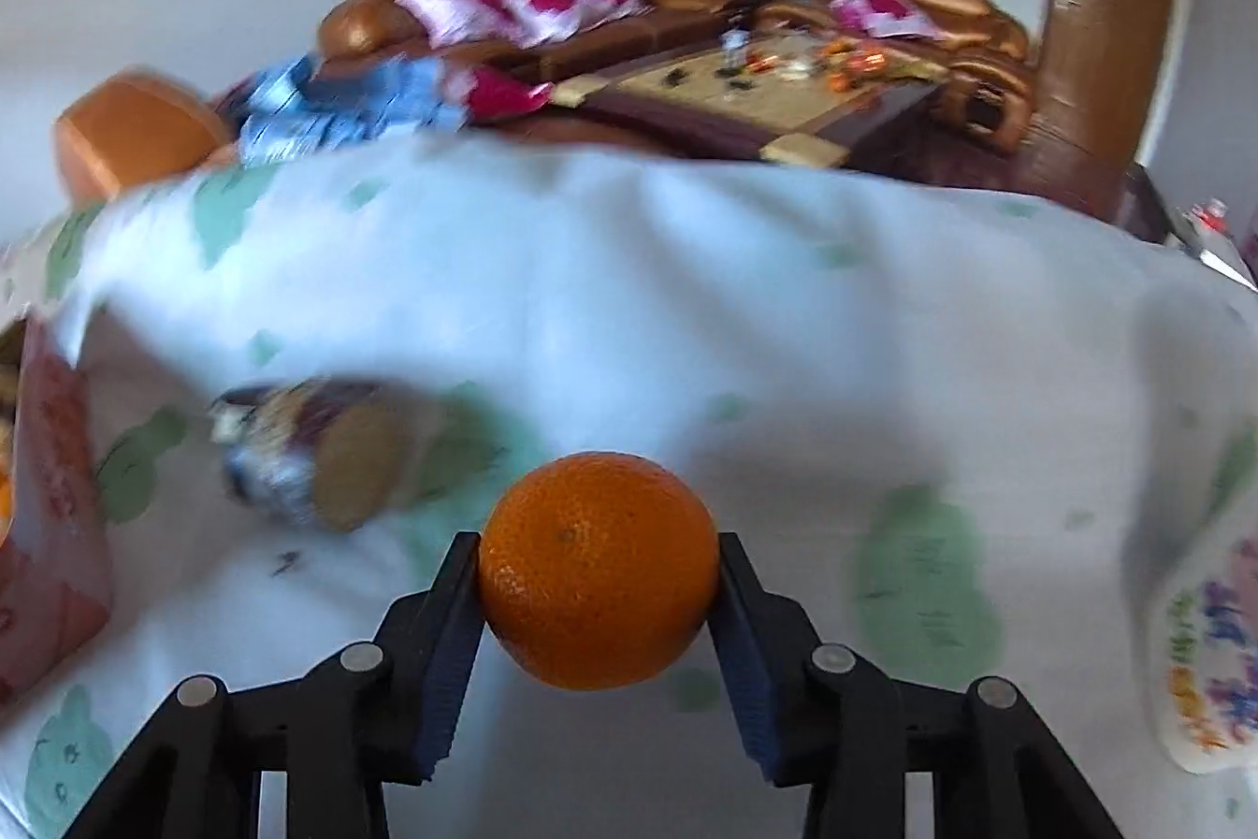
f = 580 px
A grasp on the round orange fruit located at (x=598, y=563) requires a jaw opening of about 0.042 metres.
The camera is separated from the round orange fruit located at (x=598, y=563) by 0.092 metres.
